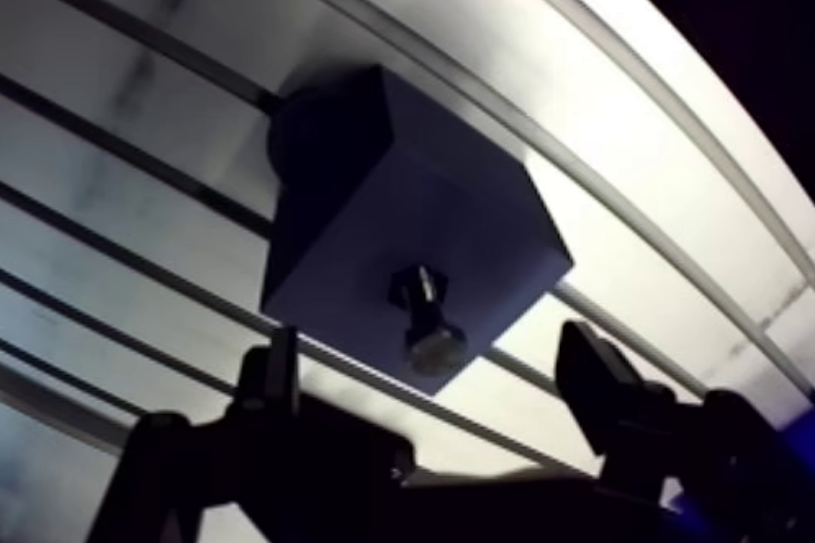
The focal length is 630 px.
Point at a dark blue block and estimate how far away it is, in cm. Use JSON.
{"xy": [406, 195], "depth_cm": 17.9}
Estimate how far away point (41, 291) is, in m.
0.301
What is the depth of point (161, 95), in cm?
23.4
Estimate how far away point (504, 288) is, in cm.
19.8
